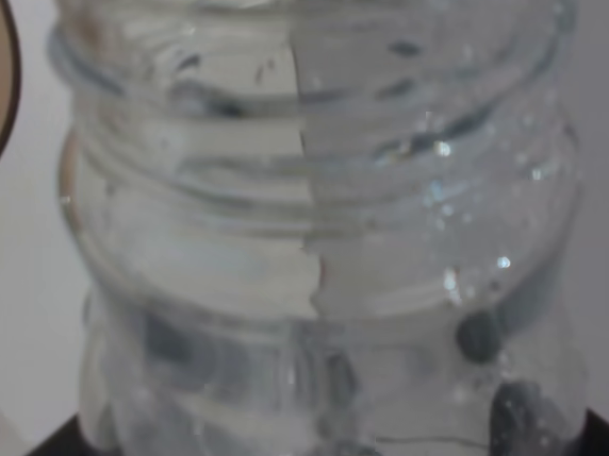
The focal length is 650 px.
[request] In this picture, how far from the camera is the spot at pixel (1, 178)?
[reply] Approximately 21.7 cm
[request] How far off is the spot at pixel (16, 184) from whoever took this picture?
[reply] Approximately 22.1 cm
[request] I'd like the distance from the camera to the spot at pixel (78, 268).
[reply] Approximately 24.4 cm
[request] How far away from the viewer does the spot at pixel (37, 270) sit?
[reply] Approximately 23.0 cm
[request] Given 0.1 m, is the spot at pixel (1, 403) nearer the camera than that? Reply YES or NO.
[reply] NO
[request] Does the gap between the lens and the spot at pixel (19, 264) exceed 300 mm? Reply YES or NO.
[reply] NO
